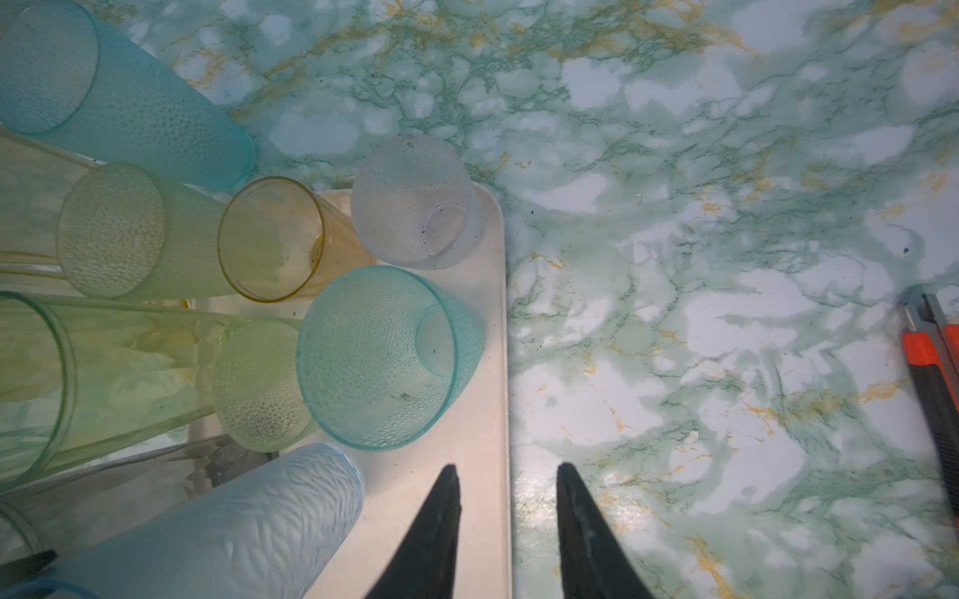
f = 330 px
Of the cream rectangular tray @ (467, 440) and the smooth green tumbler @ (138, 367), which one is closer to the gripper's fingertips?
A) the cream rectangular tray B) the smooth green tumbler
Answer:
A)
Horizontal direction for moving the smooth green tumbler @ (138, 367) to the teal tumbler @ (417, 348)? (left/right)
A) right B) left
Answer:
A)
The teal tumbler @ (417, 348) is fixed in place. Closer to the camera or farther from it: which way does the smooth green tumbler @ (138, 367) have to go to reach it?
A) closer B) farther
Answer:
B)
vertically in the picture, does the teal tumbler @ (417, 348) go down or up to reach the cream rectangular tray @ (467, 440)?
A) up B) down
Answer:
B)
